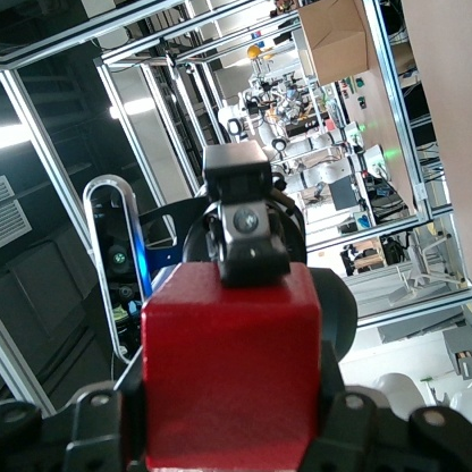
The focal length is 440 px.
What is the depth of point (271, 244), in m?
0.141
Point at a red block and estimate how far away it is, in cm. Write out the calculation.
Pixel: (234, 376)
Edge pixels: (144, 367), (319, 367)
Size in the image = 319 - 144 = 175 px
Physical size ~ 4.9 cm
Distance = focal length * physical size / size in the image = 440 * 4.9 / 175 = 12.3 cm
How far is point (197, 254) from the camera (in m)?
0.234
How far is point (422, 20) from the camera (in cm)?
109.6
